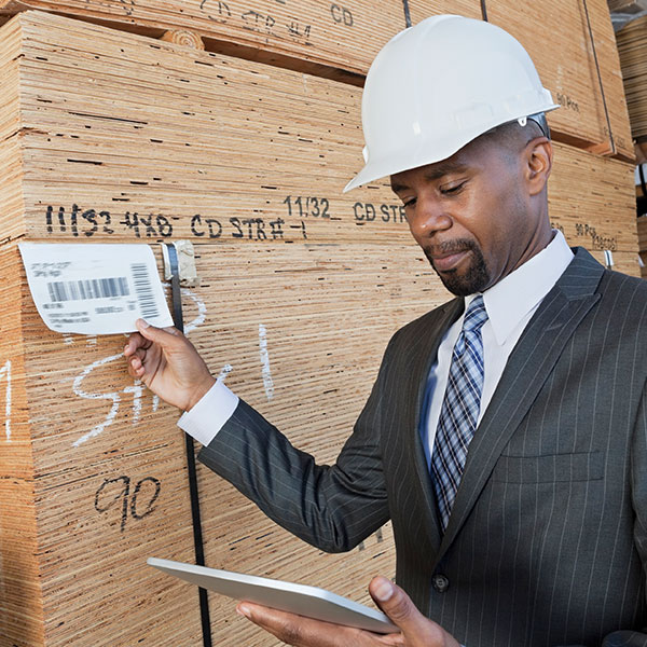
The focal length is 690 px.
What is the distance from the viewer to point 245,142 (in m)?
1.29

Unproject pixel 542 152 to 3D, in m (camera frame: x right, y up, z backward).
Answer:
(0.34, 0.27, -1.09)

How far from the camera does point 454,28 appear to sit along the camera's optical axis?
108 cm

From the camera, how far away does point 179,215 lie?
119 centimetres

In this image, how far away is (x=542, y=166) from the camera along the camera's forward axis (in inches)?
42.8

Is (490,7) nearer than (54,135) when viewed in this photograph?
No

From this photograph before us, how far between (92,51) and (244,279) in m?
0.45

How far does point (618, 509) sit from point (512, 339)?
306 mm

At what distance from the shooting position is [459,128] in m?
1.03

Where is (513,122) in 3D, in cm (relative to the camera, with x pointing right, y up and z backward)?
(30, 31, -107)

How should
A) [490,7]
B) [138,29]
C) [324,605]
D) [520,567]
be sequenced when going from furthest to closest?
[490,7] > [138,29] > [520,567] > [324,605]

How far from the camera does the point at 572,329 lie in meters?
1.00

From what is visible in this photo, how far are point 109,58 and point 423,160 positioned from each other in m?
0.53

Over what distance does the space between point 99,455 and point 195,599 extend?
0.32 meters

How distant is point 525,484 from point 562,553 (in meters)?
0.10

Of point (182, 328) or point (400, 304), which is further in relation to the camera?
point (400, 304)

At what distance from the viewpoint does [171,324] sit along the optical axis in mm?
1120

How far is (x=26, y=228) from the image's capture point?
3.29 feet

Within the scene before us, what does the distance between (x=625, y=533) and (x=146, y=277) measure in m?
0.79

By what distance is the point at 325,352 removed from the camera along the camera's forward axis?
141 cm

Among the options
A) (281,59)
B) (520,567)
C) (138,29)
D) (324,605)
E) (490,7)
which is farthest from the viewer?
(490,7)

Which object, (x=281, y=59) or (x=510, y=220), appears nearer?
(x=510, y=220)

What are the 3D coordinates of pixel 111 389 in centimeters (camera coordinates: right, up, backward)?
(-33, -10, -108)
